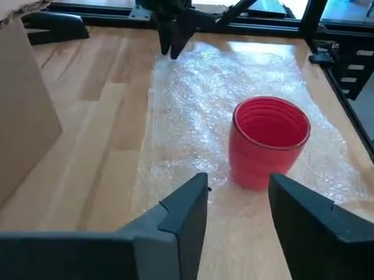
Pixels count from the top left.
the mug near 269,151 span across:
8 centimeters.
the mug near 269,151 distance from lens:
27 centimeters.
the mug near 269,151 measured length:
12 centimeters.
